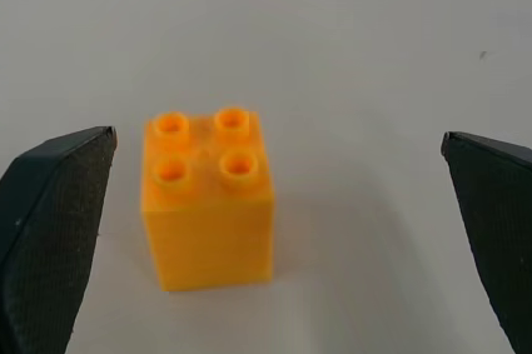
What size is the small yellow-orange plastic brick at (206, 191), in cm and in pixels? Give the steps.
Physical span ~ 4.4 cm
Edge pixels: (200, 116), (214, 286)
Span in the image = sqrt((214 - 200)**2 + (286 - 116)**2) = 171 px
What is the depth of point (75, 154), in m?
0.080
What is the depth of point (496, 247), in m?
0.082
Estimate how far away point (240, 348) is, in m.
0.117
